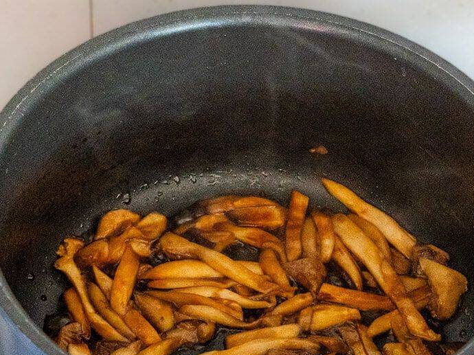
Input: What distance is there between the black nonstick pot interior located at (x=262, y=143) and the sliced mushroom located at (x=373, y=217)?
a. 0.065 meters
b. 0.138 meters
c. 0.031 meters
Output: a
